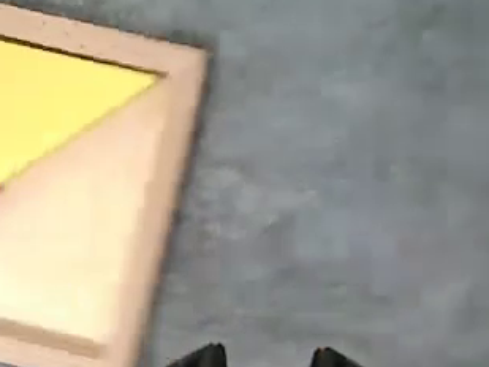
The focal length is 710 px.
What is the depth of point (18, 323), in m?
0.263
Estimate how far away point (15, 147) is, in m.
0.248
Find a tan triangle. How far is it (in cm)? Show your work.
Pixel: (37, 257)
Edge pixels: (16, 179), (114, 326)
Span in the image = sqrt((114 - 16)^2 + (326 - 179)^2) = 177 px
Actual span: about 6.3 cm
Distance from the camera = focal length * actual span / span in the image = 710 * 6.3 / 177 = 25.3 cm
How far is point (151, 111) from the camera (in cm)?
24.5
